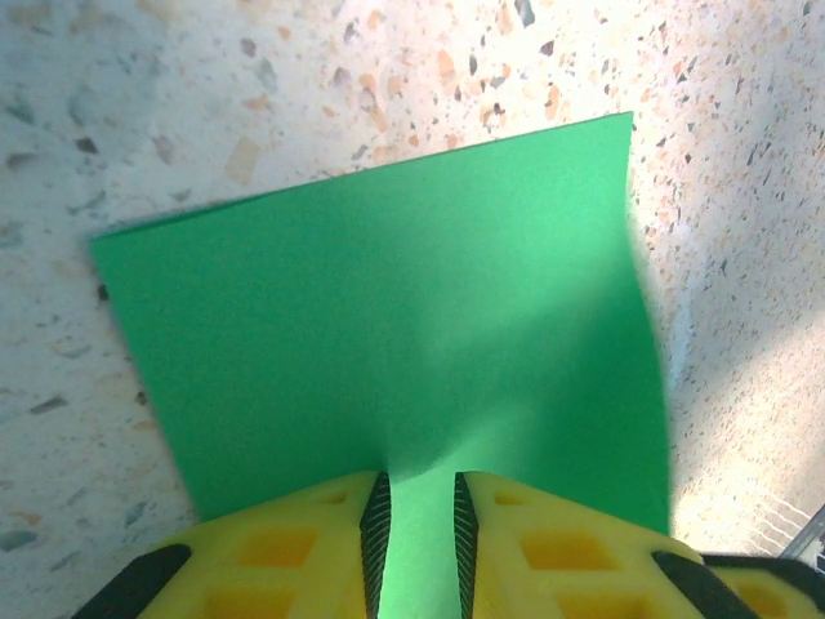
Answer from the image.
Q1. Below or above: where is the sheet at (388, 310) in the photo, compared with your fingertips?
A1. Above.

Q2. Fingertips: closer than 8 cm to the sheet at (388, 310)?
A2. Yes.

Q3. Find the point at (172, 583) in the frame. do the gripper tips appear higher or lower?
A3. Higher.

